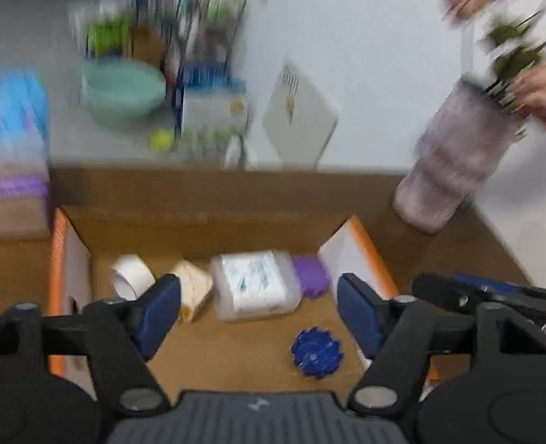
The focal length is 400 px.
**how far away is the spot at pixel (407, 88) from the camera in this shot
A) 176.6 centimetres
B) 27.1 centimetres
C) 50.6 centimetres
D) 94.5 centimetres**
D

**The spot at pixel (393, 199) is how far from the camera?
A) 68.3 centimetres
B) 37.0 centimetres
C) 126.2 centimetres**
A

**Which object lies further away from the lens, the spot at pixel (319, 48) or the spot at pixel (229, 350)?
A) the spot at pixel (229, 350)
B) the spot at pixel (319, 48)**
B

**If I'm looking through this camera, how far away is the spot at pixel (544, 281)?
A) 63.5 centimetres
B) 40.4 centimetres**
A

